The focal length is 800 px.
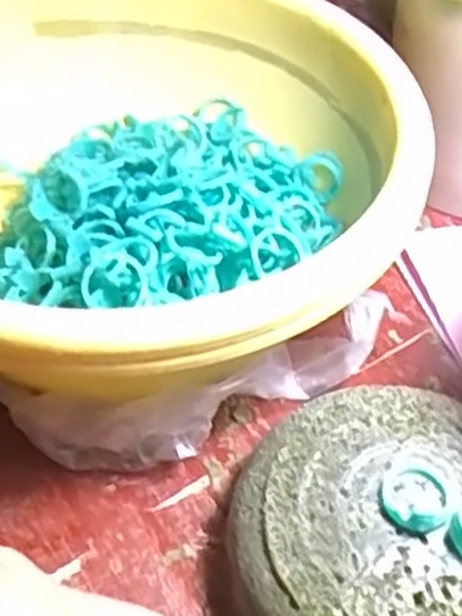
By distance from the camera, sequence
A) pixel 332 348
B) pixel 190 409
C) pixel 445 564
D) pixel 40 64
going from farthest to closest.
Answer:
pixel 40 64, pixel 332 348, pixel 190 409, pixel 445 564

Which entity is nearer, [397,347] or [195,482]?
[195,482]

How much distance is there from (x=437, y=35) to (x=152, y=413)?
195 millimetres

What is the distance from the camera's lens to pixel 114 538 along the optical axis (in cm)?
28.3

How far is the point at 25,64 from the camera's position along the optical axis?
1.334ft

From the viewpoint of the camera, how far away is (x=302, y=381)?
312mm

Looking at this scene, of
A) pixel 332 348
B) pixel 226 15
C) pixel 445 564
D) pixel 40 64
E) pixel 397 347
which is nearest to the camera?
pixel 445 564

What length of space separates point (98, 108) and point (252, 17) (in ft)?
0.38

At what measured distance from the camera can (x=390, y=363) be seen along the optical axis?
1.090ft

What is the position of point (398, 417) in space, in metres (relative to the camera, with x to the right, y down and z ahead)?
(0.056, 0.036, 0.272)

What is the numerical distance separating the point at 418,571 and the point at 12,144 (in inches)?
12.93

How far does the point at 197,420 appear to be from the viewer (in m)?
0.28

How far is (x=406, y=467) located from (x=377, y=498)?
0.01 metres

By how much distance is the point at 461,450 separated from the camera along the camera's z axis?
10.37 inches

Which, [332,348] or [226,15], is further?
[226,15]

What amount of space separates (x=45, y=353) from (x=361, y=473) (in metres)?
0.10

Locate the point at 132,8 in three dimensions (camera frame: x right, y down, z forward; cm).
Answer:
(-4.8, -14.6, 38.2)

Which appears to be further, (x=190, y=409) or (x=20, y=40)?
(x=20, y=40)

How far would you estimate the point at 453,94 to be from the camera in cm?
34.3

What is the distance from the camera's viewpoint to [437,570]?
238 mm

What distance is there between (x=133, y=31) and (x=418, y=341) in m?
0.21

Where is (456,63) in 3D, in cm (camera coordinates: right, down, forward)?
(9.6, -10.4, 33.0)

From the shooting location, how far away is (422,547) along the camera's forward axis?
242 millimetres
